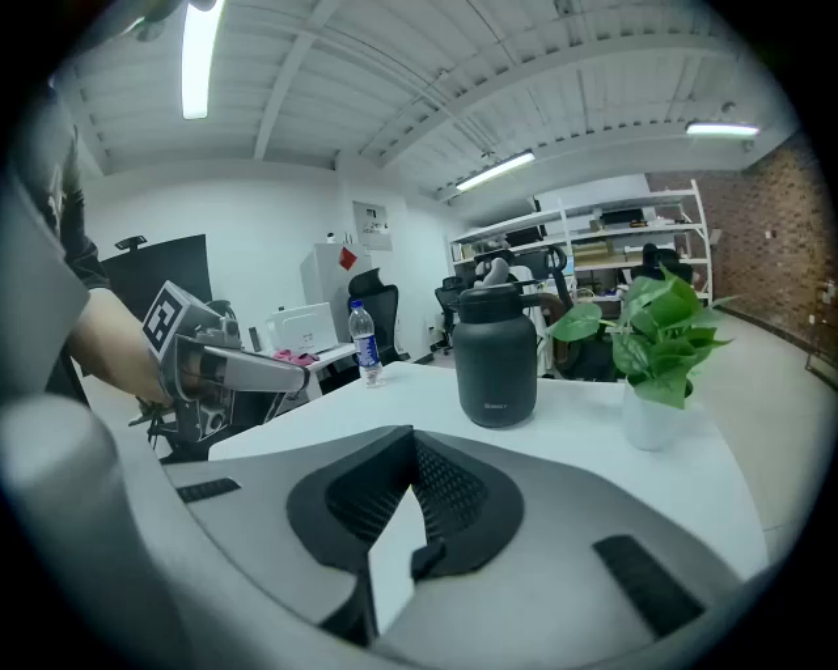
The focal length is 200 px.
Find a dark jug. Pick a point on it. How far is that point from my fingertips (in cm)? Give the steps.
Where the fingertips would meet: at (404, 421), depth ≈ 10.7 cm
Dark jug: at (495, 359), depth ≈ 25.9 cm
Forward = object depth − fingertip depth = 25.9 − 10.7 = 15.2 cm
Right of the fingertips ≈ 11.5 cm
Down from the fingertips ≈ -1.1 cm
Distance = √(forward² + right² + down²) = √(15.2² + 11.5² + (-1.1)²) = 19.1 cm
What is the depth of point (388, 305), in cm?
133.2
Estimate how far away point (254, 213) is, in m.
1.36
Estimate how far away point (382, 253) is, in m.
2.27
